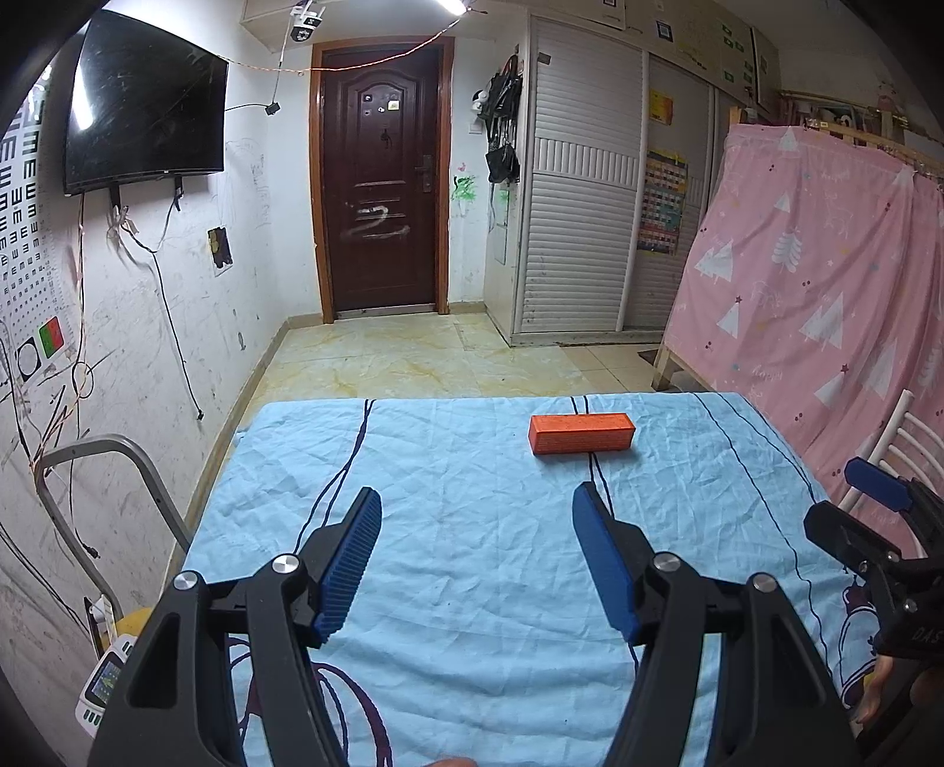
How wide does the orange box near <595, 432> measure in cm? Just the number. -> 3.1
